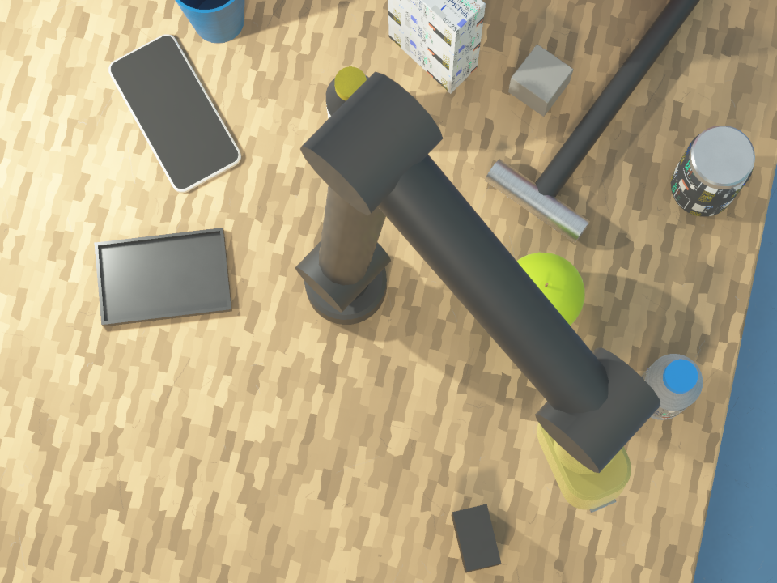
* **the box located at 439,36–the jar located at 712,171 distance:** 0.3 metres.
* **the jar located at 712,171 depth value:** 1.5 metres.
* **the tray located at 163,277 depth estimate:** 1.6 metres.
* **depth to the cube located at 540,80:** 1.6 metres.
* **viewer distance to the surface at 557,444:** 1.3 metres.
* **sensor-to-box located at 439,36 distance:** 1.5 metres.
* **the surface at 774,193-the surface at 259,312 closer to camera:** The surface at 259,312.
